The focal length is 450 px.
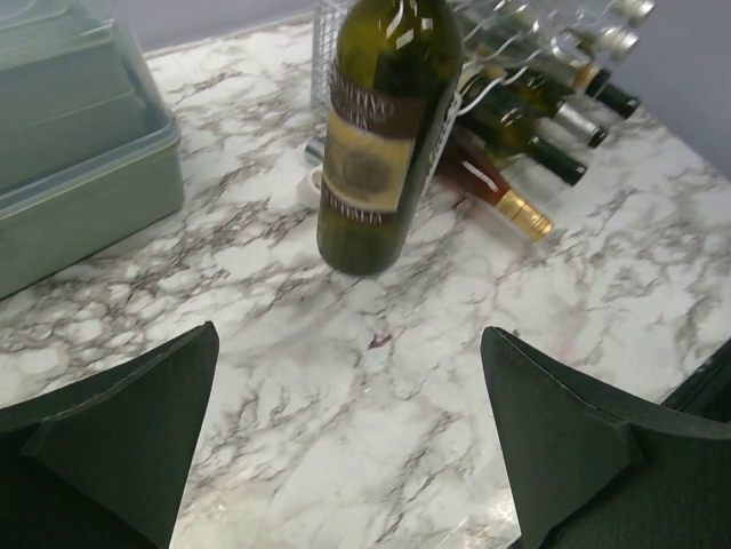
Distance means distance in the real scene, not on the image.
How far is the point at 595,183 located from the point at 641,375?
0.873ft

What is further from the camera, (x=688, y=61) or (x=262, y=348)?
(x=688, y=61)

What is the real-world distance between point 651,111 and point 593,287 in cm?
40.9

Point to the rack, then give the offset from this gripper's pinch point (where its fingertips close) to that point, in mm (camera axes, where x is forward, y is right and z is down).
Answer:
[503,28], offset (311, 145, -280)

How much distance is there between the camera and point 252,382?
0.410m

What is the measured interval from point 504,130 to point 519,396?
0.493m

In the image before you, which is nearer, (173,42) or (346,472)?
(346,472)

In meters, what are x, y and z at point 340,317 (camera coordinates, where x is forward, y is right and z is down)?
(0.454, -0.029, 0.038)

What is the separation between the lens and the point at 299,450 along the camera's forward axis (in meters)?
0.387

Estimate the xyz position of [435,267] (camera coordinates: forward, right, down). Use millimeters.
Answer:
(498, 74, -15)

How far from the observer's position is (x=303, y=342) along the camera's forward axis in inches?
17.13

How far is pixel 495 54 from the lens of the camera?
507mm

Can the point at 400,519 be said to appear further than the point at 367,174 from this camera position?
Yes

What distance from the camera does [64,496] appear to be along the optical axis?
0.075m

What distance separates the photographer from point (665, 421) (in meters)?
0.071

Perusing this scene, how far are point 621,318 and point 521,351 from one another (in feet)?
1.498

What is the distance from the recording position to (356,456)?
0.391 meters

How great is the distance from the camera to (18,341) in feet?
1.305
